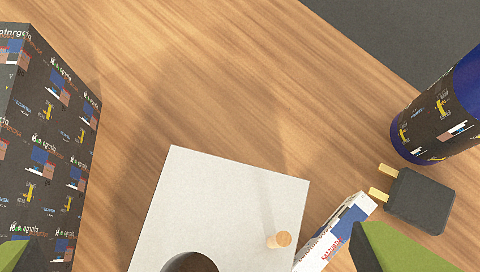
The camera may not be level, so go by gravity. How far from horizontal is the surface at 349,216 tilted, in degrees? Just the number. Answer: 0
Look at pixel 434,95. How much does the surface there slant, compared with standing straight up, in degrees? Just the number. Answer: 0
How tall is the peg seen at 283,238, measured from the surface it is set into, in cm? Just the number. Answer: 5.5
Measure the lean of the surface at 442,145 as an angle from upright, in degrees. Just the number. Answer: 0
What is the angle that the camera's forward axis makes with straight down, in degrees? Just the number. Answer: 18
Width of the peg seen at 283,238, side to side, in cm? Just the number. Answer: 0.7
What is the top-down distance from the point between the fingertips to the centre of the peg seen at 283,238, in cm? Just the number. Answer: 3.2
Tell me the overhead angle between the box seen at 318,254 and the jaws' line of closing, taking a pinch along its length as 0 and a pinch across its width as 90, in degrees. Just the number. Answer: 42
